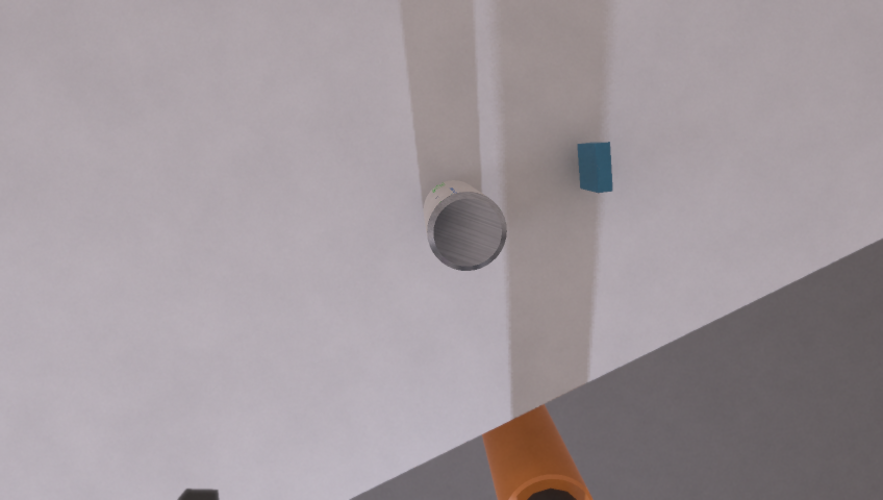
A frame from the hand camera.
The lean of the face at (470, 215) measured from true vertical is 90°.
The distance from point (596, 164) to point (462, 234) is 149 millimetres.
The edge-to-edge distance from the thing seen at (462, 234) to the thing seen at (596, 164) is 89 millimetres.
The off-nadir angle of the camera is 11°.
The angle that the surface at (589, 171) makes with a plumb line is 0°.
